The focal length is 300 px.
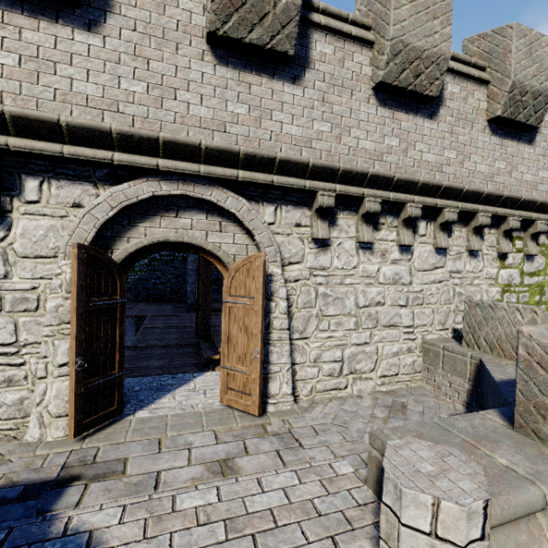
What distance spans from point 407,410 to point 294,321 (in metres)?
2.60

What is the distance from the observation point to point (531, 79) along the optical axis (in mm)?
6076

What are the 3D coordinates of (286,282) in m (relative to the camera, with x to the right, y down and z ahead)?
(0.24, 0.16, 5.49)

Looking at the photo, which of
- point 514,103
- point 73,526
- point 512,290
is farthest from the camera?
point 512,290

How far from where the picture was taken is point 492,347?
5.31 metres

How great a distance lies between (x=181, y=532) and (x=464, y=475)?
2.04 meters

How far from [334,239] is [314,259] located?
1.86 ft

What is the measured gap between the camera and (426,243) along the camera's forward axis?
6.47 m

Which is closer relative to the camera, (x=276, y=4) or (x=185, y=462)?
(x=185, y=462)

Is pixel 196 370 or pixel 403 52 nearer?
pixel 403 52

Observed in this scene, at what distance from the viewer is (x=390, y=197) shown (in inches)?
228

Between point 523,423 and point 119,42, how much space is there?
6.62 metres

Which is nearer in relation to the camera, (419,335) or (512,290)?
(419,335)

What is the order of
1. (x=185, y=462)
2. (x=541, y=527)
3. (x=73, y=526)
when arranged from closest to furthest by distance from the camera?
(x=541, y=527) < (x=73, y=526) < (x=185, y=462)

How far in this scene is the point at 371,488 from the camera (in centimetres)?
263

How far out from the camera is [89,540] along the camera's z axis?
2.13 m

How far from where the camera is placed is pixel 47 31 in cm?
400

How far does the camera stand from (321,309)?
18.8ft

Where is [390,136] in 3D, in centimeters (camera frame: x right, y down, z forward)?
(225, -265, 566)

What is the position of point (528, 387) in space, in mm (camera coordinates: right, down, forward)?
(2296, 1027, 2600)

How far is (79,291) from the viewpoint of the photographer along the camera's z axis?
159 inches

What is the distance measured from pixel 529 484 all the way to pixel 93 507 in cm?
330

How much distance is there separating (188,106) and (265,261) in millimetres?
2629
